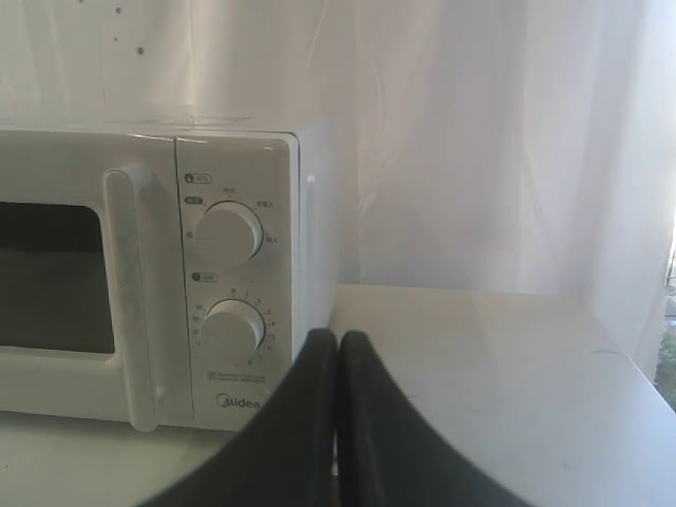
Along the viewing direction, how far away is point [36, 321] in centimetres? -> 42.7
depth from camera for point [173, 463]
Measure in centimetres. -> 40.7
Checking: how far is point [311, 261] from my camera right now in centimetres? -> 44.8
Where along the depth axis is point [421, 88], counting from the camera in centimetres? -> 72.4
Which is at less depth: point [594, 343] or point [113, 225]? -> point [113, 225]
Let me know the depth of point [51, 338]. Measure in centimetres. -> 43.0
